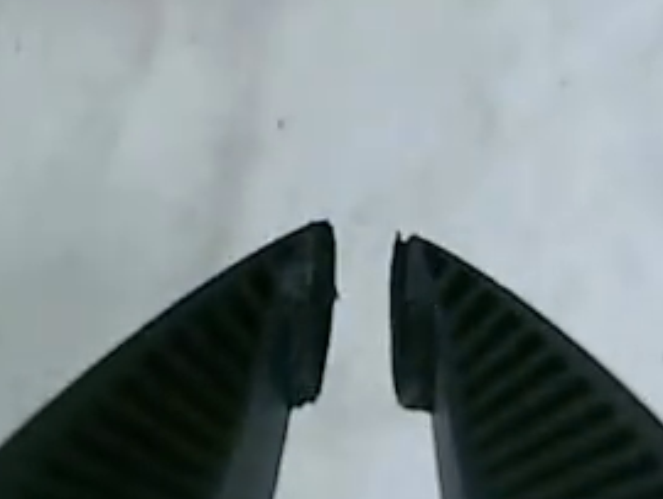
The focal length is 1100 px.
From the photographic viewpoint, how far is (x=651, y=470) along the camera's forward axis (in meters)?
0.097

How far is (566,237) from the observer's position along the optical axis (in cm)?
19.8

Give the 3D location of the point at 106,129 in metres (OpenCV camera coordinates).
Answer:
(-0.039, -0.021, 0.195)

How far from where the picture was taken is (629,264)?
20.0 centimetres

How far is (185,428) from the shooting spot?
105mm

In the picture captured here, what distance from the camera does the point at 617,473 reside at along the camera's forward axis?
0.320ft

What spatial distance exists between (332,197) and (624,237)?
0.053m

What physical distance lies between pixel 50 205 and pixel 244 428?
0.337 ft

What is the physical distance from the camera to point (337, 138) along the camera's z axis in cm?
19.4

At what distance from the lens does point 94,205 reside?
0.199m

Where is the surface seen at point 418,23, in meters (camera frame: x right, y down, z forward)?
(0.015, -0.039, 0.187)

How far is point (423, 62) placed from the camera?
0.189 meters

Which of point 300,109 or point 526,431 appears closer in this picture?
point 526,431

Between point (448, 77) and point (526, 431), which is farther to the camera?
point (448, 77)

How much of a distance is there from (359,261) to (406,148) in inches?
0.87

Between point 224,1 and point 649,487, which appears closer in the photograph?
point 649,487

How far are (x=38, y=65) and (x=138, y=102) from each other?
0.018 m

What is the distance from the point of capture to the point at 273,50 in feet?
0.621

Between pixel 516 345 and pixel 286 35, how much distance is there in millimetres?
90

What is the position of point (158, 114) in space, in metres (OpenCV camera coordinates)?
(-0.030, -0.024, 0.194)
